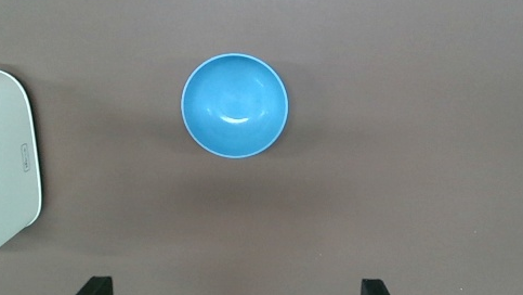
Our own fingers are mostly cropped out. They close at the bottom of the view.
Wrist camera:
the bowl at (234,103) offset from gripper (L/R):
3.3 centimetres to the left.
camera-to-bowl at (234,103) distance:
57.3 centimetres.
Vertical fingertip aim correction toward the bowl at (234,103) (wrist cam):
Up.
